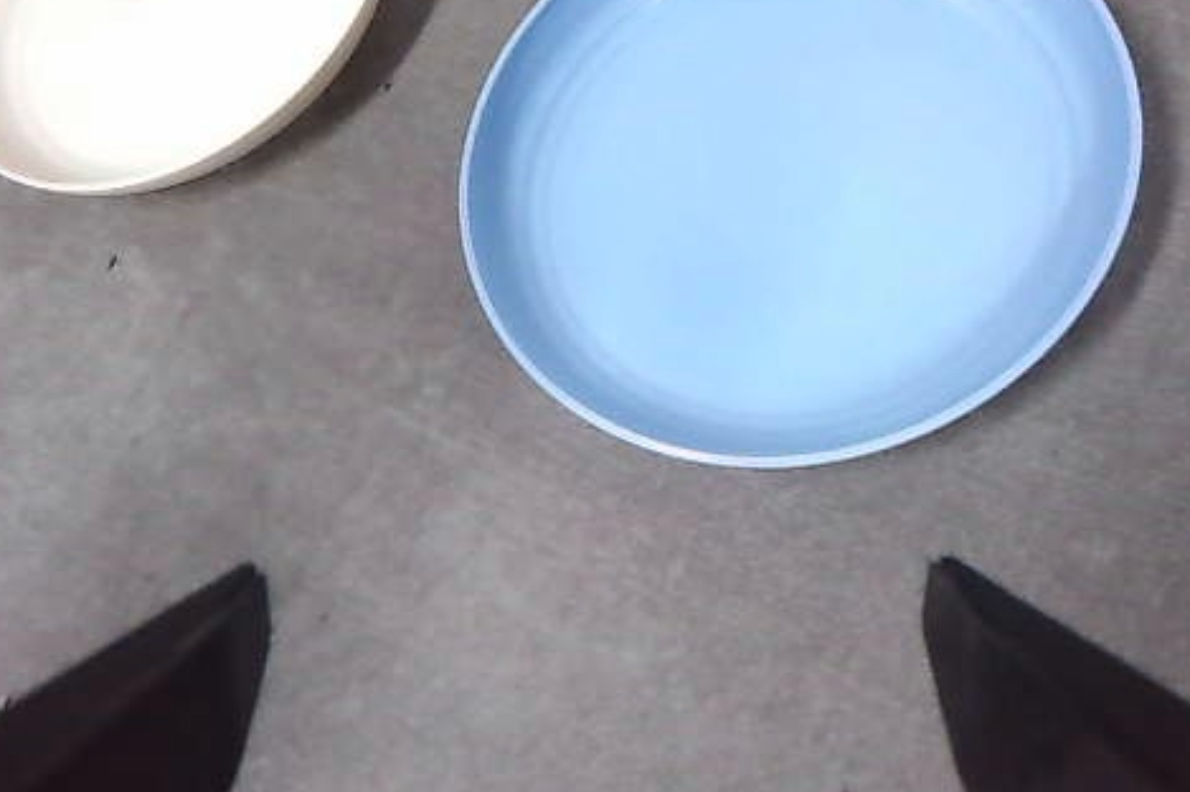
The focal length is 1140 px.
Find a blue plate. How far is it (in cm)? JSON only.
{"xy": [805, 148], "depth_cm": 36.1}
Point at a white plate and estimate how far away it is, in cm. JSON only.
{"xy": [150, 11], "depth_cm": 46.1}
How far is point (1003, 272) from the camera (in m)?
0.326
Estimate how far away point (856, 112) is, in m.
0.361
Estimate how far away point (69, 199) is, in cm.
44.9
